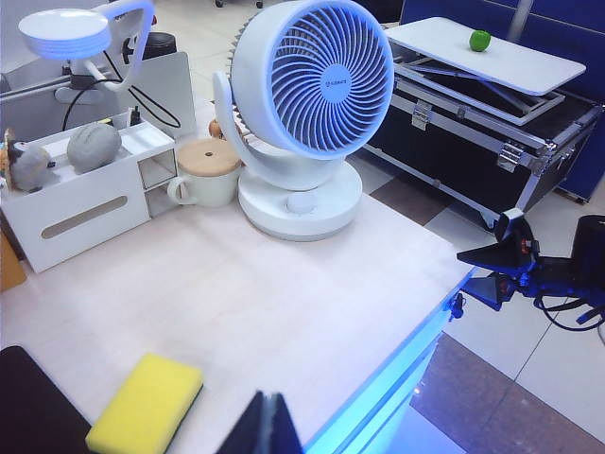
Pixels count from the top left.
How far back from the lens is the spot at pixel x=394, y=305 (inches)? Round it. That's 23 in.
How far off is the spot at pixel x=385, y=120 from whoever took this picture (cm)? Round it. Estimated at 199 cm.
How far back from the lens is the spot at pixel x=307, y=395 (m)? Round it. Looks like 0.49 m.
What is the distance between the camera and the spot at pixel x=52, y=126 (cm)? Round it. Its depth is about 68 cm.
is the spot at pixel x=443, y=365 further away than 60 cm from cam yes
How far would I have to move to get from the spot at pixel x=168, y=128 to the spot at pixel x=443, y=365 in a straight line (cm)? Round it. About 108 cm, straight-line.
